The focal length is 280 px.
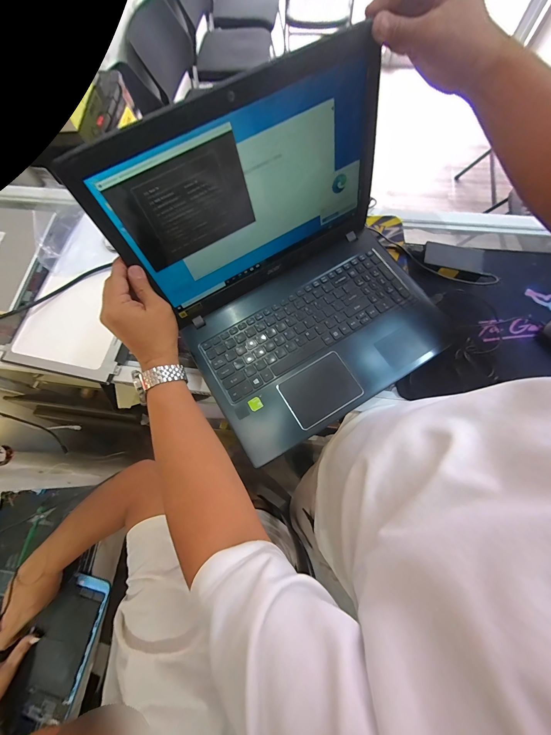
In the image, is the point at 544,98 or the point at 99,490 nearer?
the point at 544,98

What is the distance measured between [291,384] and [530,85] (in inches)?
17.14

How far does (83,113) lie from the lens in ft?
2.518

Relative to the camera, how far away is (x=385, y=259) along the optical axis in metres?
0.491

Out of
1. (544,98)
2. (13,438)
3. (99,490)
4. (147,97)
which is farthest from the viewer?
(147,97)

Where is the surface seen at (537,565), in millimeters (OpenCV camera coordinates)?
(135, 102, 144)

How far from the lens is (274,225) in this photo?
1.423 feet

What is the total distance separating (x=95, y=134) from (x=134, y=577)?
1089mm

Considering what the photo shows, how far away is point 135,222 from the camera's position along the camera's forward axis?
0.331 m

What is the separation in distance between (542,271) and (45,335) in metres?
0.894

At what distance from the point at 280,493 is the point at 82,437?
855 millimetres

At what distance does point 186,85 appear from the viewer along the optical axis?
167.1 cm

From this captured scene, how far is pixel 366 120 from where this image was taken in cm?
37.9

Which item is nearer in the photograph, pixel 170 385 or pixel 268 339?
pixel 170 385

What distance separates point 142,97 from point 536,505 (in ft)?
6.672

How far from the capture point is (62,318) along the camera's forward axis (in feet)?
1.661

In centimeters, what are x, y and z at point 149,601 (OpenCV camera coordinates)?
(-18.1, 33.5, 40.0)

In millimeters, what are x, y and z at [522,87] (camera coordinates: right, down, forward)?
(269, -306, 304)

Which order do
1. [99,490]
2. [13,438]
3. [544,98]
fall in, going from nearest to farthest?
[544,98] < [99,490] < [13,438]

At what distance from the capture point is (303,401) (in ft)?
1.369

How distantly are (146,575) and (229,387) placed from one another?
0.313 metres

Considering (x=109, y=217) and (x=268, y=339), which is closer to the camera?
(x=109, y=217)

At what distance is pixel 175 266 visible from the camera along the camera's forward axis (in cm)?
39.3
